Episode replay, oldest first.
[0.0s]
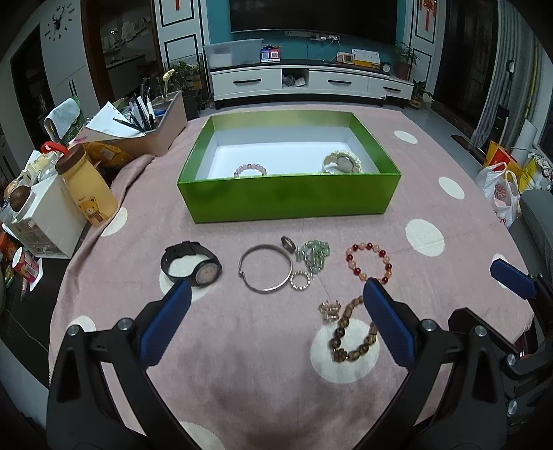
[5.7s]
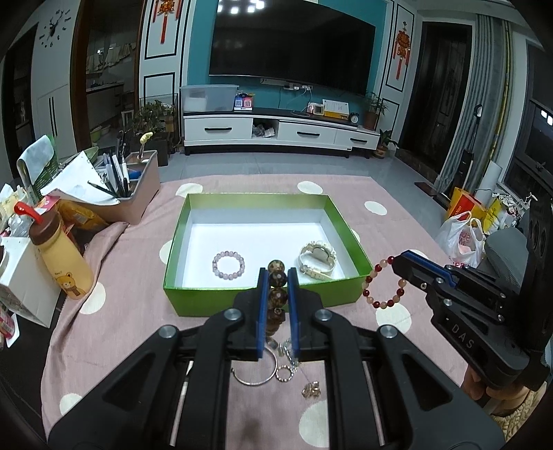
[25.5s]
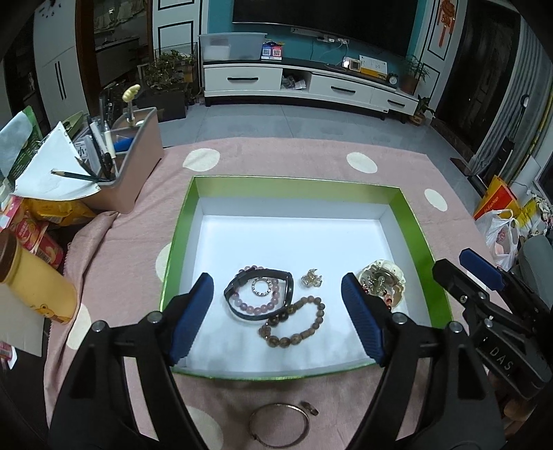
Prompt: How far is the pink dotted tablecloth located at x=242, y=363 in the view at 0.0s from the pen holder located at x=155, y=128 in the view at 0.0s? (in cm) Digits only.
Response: 46.4

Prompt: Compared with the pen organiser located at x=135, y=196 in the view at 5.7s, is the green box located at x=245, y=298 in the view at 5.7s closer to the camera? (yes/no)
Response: Yes

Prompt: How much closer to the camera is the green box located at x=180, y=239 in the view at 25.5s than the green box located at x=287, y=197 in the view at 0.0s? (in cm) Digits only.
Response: 5.9

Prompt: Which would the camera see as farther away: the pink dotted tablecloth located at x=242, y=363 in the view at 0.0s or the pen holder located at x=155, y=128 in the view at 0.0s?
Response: pen holder

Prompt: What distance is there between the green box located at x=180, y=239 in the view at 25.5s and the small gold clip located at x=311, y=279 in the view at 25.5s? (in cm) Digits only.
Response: 14.6

